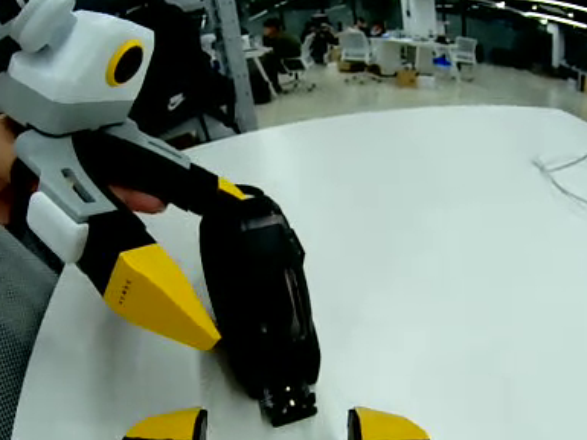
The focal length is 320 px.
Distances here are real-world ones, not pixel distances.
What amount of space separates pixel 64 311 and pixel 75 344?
2.09 inches

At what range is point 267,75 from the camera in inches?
157.64

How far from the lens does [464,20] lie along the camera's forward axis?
4.190 m

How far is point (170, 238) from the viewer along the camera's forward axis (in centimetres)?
31.3

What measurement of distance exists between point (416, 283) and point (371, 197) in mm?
117

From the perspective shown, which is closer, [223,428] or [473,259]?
[223,428]

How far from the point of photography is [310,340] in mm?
146

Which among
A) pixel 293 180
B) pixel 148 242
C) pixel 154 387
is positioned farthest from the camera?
pixel 293 180

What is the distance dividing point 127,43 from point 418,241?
0.237 m

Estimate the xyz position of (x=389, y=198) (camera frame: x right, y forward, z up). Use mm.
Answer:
(91, 298, 21)

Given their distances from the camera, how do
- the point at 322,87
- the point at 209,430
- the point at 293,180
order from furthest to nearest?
the point at 322,87
the point at 293,180
the point at 209,430

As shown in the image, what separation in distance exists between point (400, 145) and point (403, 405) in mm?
338

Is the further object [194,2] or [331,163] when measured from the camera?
[194,2]

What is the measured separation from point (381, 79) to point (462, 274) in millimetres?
4467

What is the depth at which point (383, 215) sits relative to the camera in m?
0.277

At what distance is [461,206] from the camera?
0.277 meters

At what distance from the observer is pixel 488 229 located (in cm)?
24.6

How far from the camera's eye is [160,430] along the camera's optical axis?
7.7 cm

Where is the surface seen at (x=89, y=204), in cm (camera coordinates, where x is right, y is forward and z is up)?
(-7.3, 9.9, 0.7)

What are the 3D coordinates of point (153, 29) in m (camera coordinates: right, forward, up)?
(-0.406, 0.779, 0.584)

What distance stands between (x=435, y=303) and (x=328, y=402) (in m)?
0.096

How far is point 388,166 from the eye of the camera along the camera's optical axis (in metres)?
0.354

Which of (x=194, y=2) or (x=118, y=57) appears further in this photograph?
(x=194, y=2)
